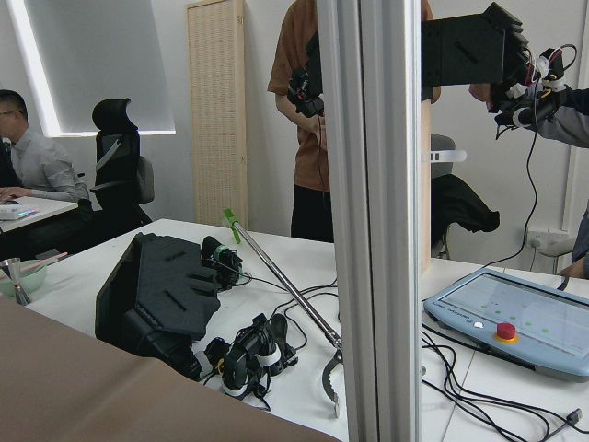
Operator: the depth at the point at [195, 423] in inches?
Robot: 19.8 in
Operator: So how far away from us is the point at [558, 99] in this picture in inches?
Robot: 34.6 in
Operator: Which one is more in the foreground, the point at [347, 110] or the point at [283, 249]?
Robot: the point at [347, 110]
